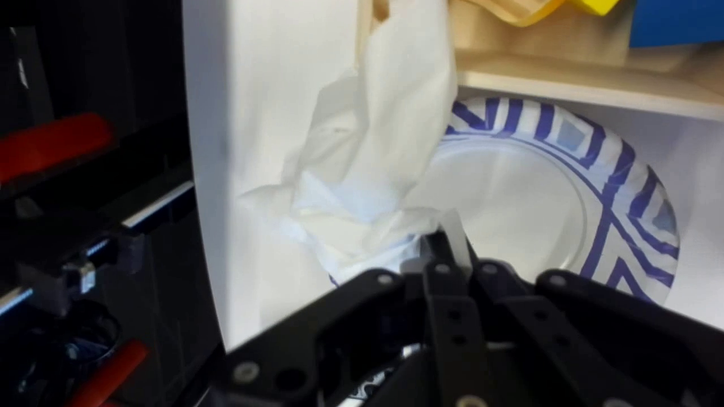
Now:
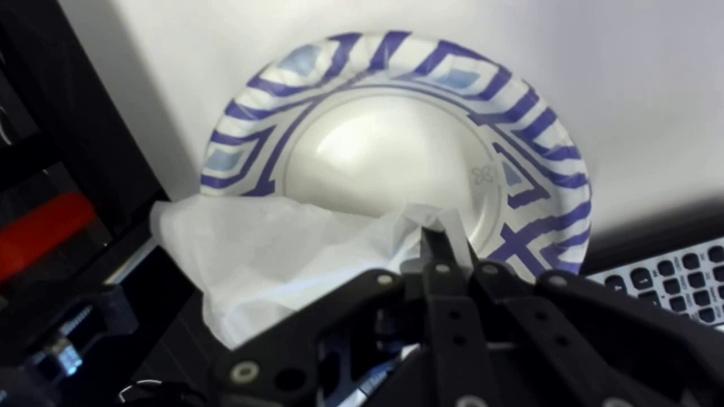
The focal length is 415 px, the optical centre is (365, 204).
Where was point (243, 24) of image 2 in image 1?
[323, 77]
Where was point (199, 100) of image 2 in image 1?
[259, 110]
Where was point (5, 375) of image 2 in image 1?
[39, 278]
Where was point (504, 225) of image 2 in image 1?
hidden
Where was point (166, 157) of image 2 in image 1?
[207, 136]
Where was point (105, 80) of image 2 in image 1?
[189, 59]
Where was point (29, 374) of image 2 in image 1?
[62, 285]
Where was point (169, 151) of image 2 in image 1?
[213, 133]
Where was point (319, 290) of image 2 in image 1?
[292, 295]
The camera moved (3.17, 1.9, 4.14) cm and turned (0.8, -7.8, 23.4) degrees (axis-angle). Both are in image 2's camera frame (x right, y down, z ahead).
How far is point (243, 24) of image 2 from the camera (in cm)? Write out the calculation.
In image 1: (323, 77)
Lens distortion: small
Without the rotation = (323, 77) rotated by (-0.8, 7.8, -23.4) degrees = (333, 100)
Disparity in x = 333 - 243 = 90 px
Pixels from centre = 333 - 365 = -32 px
Depth = (focal length * move right - pixels from centre * move ahead) / disparity = (415 * 3.17 - (-32) * 4.14) / 90 = (1315.55 - (-132.48)) / 90 = 1448.03 / 90 = 16.1 cm
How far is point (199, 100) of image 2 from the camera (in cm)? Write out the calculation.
In image 1: (259, 110)
Lens distortion: small
Without the rotation = (259, 110) rotated by (-0.8, 7.8, -23.4) degrees = (290, 156)
Disparity in x = 290 - 199 = 91 px
Pixels from centre = 290 - 365 = -75 px
Depth = (focal length * move right - pixels from centre * move ahead) / disparity = (415 * 3.17 - (-75) * 4.14) / 91 = (1315.55 - (-310.5)) / 91 = 1626.05 / 91 = 17.9 cm
